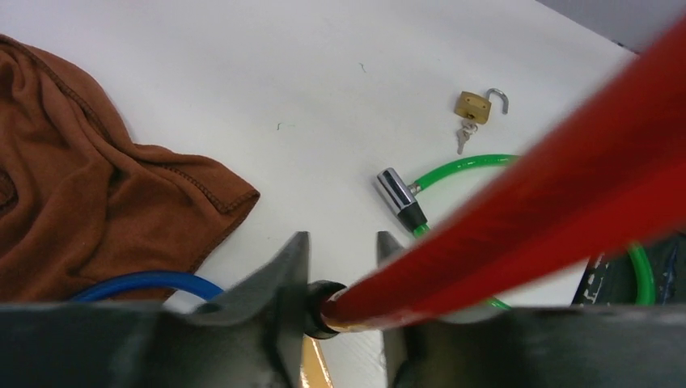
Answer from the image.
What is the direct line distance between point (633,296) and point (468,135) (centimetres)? 21.0
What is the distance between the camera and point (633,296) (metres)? 0.307
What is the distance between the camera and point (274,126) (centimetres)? 34.5
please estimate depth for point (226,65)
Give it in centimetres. 37.9
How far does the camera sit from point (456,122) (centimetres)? 38.9
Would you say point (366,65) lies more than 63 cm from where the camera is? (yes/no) No.
